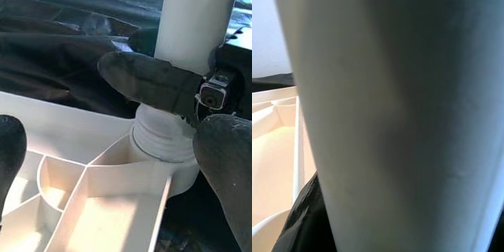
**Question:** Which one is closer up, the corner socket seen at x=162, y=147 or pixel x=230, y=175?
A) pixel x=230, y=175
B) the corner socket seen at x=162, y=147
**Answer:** A

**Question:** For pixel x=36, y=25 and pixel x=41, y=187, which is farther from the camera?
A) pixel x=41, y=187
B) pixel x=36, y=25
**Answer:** B

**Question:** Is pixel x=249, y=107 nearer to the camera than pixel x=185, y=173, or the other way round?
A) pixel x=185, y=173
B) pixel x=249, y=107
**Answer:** B

